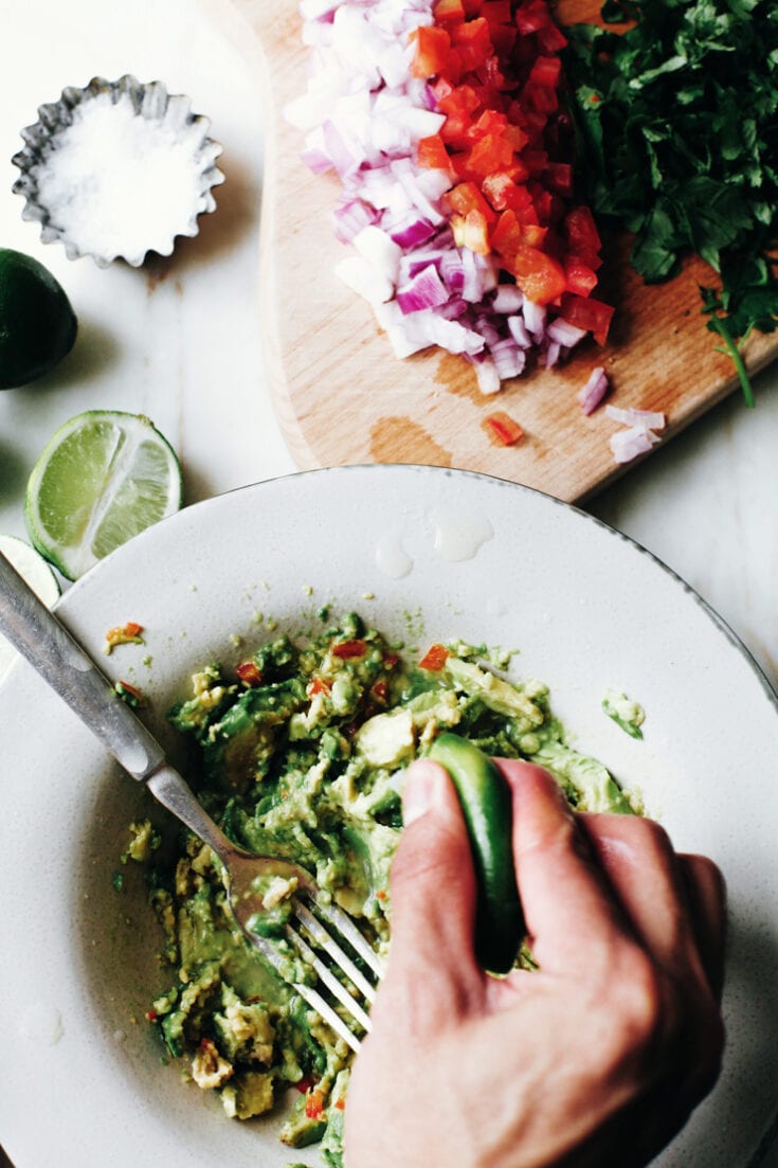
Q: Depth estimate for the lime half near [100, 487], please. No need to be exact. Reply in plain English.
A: The camera sees the lime half near [100, 487] at a depth of 20 inches.
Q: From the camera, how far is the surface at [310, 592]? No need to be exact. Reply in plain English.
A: The z-distance from the camera to the surface at [310, 592] is 18 inches.
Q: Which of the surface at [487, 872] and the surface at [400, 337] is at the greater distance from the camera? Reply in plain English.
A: In terms of distance to the camera, between the surface at [487, 872] and the surface at [400, 337] the larger belongs to the surface at [400, 337].
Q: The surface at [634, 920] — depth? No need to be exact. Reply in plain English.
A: Seen from the camera, the surface at [634, 920] lies at a depth of 14 inches.
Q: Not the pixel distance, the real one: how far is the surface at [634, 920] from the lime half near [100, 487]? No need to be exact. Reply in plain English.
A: The distance from the surface at [634, 920] to the lime half near [100, 487] is 9 inches.
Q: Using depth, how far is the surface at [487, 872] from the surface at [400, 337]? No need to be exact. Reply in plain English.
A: Measured in 3D, the distance from the surface at [487, 872] to the surface at [400, 337] is 7 inches.
